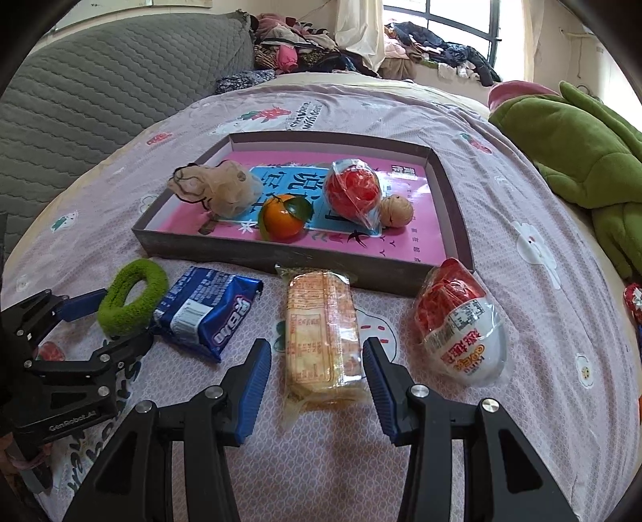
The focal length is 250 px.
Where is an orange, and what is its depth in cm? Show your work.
Location: (281, 225)
Edge pixels: (273, 196), (289, 238)
Size in pixels = √((289 − 273)² + (238 − 196)²) = 45 px
Physical size ≈ 3.6 cm
Depth = focal length × physical size ÷ size in pixels = 250 × 3.6 ÷ 45 = 20.0 cm
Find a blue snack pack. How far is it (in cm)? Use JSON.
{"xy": [206, 305], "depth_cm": 13.7}
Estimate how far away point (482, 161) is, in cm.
31.6
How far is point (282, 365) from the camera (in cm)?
13.3
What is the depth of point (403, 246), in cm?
19.7
